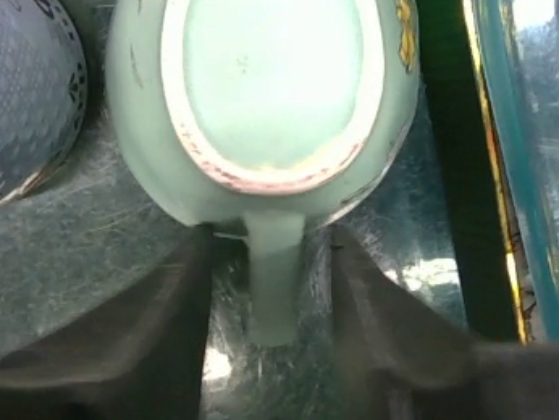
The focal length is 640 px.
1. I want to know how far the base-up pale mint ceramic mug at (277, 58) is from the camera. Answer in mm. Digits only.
113
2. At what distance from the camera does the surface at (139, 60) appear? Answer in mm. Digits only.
121
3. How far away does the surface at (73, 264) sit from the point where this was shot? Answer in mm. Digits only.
187
